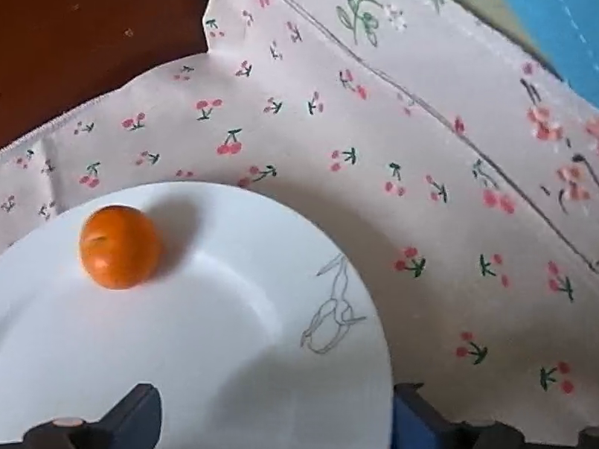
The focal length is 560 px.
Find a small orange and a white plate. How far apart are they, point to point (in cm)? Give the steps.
Small orange: pixel (120, 240), depth ~ 20.8 cm
White plate: pixel (257, 335), depth ~ 18.8 cm
Difference in the image plane ~ 6.3 cm
Depth difference = 20.8 - 18.8 = 2.0 cm
Straight-line distance = sqrt(difference in the image plane**2 + depth difference**2) = sqrt(6.3**2 + 2.0**2) = 6.6 cm
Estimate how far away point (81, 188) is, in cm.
27.8
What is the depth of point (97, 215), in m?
0.21
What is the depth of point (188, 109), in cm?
29.3
